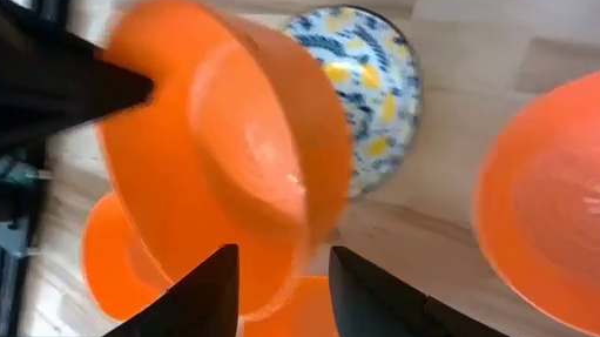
Input: Which lateral side of the orange bowl seen at x=552, y=196, as seen in the photo, are the fingertips on?
Output: left
Input: To land on the cream blue-and-yellow patterned mini bowl seen at x=356, y=44, should the orange bowl seen at x=552, y=196 move up or down on screen?
Output: up
Input: To get to the cream blue-and-yellow patterned mini bowl seen at x=356, y=44, must the orange bowl seen at x=552, y=196 move right or left in the picture?
Output: left
